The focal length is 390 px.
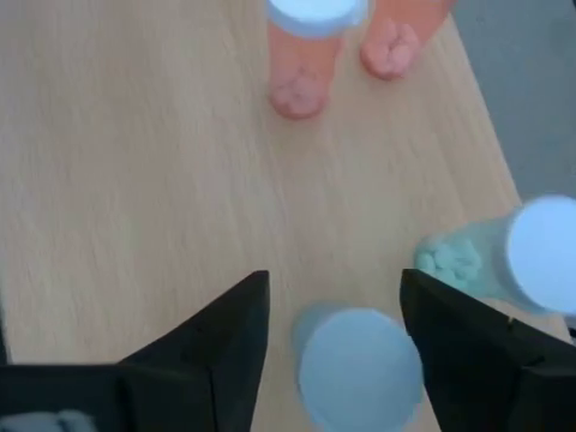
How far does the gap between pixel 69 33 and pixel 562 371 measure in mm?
188

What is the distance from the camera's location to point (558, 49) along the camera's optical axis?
4.238ft

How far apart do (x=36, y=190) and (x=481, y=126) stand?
17.5 cm

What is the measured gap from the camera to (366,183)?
0.152 m

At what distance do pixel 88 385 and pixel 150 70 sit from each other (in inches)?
5.70

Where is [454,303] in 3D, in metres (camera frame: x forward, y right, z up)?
(0.080, 0.035, -0.018)

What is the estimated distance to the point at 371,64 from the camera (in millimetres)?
155

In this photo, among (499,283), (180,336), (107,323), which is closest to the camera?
(180,336)

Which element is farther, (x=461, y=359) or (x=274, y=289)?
(x=274, y=289)

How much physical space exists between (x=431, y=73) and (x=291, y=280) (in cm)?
10.3

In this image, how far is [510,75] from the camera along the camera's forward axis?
49.90 inches

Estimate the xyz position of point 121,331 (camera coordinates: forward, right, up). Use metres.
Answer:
(0.139, -0.059, -0.041)

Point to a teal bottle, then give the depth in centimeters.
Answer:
(358, 367), 7.6 centimeters

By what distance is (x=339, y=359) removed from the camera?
0.249 feet

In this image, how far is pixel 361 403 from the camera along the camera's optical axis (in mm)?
75

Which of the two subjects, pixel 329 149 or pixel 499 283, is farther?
pixel 329 149

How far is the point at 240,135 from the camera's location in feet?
0.500

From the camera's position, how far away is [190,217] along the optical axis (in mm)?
146
